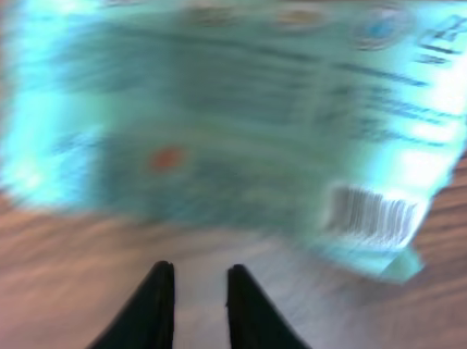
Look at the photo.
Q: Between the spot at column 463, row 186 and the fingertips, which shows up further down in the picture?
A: The fingertips.
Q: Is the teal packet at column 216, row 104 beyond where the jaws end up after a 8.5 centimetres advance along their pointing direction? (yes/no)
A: No.
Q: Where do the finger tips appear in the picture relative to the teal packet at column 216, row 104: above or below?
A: Below.
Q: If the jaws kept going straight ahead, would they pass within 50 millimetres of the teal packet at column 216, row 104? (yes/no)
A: Yes.
